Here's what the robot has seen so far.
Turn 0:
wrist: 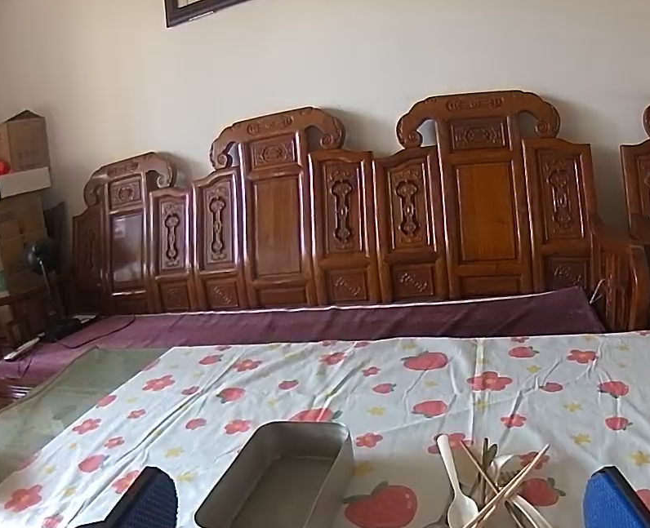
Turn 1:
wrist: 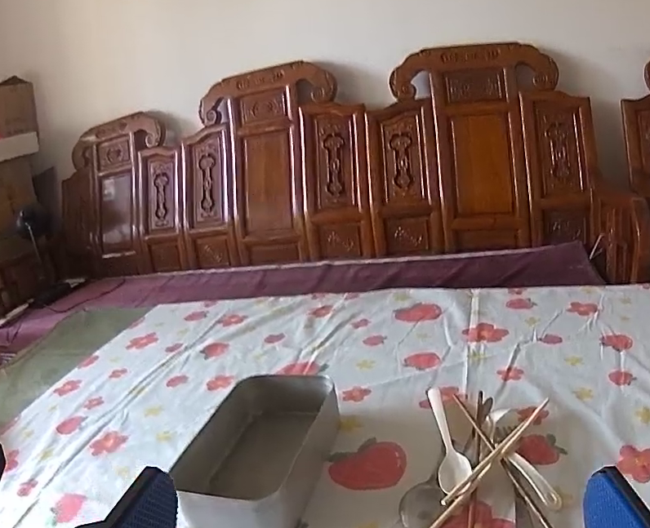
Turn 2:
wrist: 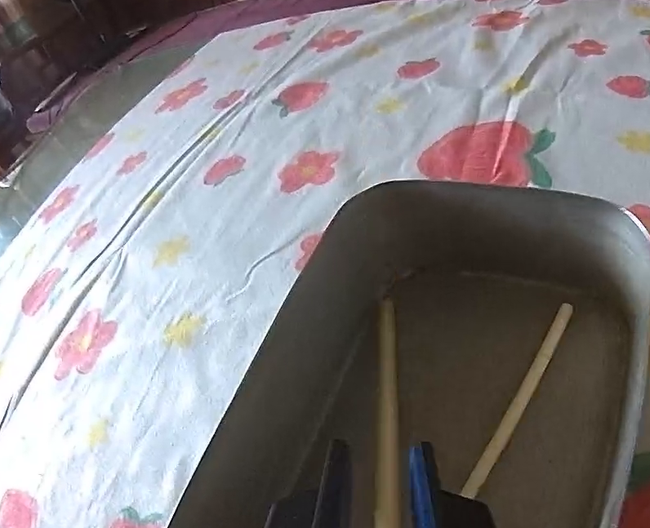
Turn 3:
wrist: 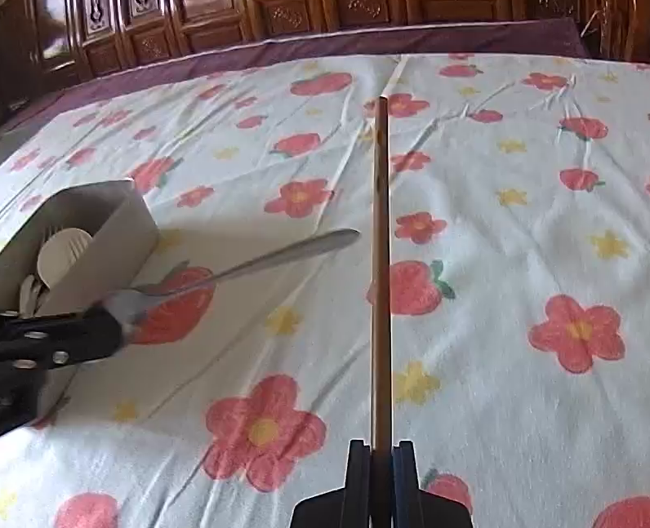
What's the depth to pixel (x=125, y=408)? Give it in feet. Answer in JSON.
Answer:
{"result_ft": 1}
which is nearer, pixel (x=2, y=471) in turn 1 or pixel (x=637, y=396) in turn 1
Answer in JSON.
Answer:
{"result": "pixel (x=2, y=471) in turn 1"}
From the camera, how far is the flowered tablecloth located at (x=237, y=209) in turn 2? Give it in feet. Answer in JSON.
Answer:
{"result_ft": 1}
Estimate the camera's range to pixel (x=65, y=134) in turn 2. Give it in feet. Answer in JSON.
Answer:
{"result_ft": 2}
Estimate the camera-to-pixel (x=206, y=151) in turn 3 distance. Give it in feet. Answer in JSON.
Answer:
{"result_ft": 2}
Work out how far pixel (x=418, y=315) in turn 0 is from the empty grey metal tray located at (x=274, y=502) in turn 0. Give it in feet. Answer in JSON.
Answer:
{"result_ft": 3}
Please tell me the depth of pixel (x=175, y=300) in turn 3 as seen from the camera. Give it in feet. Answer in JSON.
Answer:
{"result_ft": 1}
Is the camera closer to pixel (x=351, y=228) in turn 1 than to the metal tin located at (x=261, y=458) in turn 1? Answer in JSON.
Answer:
{"result": false}
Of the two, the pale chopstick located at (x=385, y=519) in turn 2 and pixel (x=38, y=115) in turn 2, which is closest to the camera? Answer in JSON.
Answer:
{"result": "pale chopstick located at (x=385, y=519) in turn 2"}
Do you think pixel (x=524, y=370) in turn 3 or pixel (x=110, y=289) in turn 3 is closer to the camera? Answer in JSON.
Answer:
{"result": "pixel (x=524, y=370) in turn 3"}
